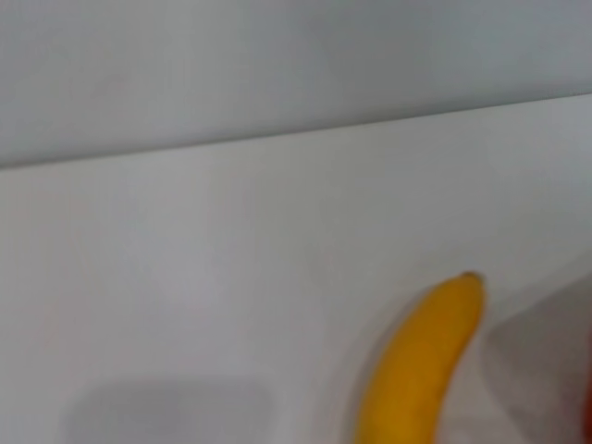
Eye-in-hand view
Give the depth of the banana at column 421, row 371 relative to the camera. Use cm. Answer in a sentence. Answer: The banana at column 421, row 371 sits 31.2 cm from the camera.
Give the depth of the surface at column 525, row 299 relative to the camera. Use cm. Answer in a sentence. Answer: The surface at column 525, row 299 sits 39.1 cm from the camera.
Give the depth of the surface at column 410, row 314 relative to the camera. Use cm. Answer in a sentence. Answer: The surface at column 410, row 314 sits 37.7 cm from the camera.
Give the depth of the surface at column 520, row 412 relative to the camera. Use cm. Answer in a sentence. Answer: The surface at column 520, row 412 sits 33.9 cm from the camera.
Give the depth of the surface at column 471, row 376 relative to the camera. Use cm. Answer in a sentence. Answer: The surface at column 471, row 376 sits 35.2 cm from the camera.
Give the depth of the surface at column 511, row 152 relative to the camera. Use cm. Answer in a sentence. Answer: The surface at column 511, row 152 sits 47.9 cm from the camera.
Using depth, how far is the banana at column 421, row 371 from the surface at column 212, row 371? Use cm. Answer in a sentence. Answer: From the banana at column 421, row 371 to the surface at column 212, row 371 it is 12.3 cm.
